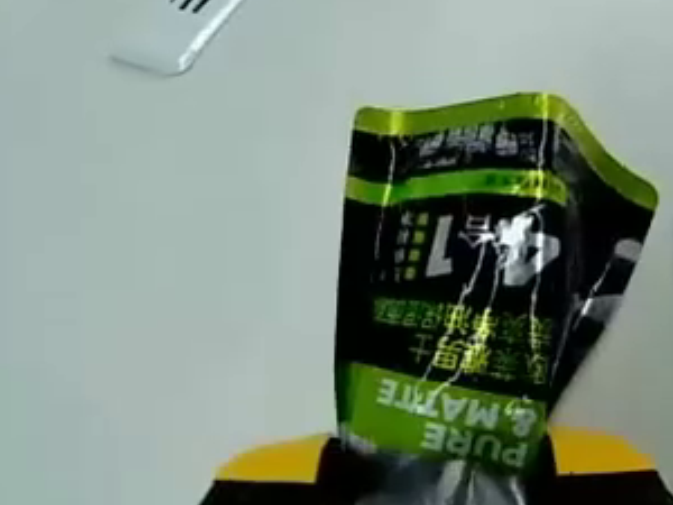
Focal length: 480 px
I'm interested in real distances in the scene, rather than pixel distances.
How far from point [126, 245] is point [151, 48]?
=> 9.9 centimetres
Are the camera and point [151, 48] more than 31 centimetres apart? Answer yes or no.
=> No
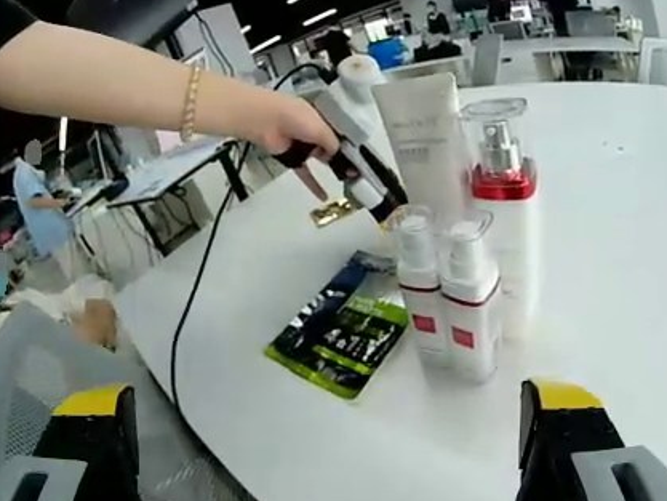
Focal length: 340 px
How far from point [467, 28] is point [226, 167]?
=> 512.4 centimetres
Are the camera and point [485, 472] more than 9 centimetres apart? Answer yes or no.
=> Yes
